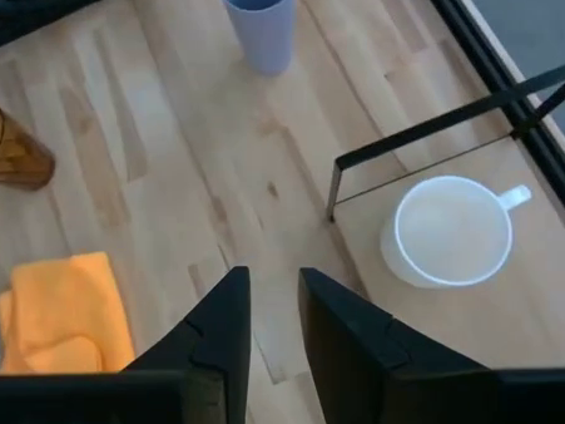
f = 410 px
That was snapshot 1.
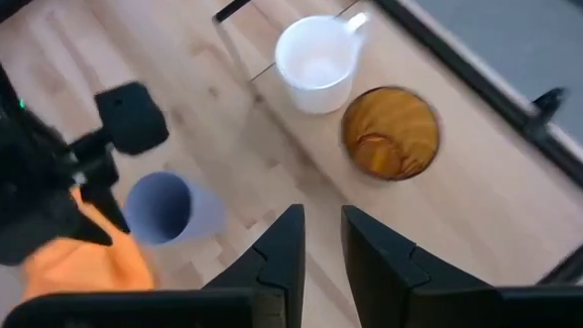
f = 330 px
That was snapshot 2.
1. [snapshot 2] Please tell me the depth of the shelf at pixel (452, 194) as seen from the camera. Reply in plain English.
The shelf at pixel (452, 194) lies at roughly 38.2 cm from the camera.
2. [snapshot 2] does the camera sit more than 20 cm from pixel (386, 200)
yes
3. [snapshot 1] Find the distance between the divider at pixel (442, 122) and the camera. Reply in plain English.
The range from the camera to the divider at pixel (442, 122) is 30.0 cm.
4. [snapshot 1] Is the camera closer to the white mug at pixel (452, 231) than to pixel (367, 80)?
yes
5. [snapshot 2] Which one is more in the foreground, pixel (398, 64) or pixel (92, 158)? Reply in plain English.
Comparing how far pixel (398, 64) and pixel (92, 158) are from the camera, the nearer is pixel (92, 158).
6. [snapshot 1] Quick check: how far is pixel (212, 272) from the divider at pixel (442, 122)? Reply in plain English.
The real-world distance between pixel (212, 272) and the divider at pixel (442, 122) is approximately 28.8 cm.
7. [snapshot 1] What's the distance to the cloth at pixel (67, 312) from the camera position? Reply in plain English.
The range from the camera to the cloth at pixel (67, 312) is 44.6 cm.
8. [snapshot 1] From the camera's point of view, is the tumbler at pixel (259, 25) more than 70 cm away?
no
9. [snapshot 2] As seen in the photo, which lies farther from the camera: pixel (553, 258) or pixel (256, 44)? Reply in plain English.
Between pixel (256, 44) and pixel (553, 258), the one that lies farther from the camera is pixel (256, 44).
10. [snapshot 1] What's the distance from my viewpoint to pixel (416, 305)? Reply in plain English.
The z-distance from the camera to pixel (416, 305) is 40.3 cm.
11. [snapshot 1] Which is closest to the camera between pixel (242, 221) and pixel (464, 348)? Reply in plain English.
Of pixel (242, 221) and pixel (464, 348), nearest the camera position is pixel (464, 348).
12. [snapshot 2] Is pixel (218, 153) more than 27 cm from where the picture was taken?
yes
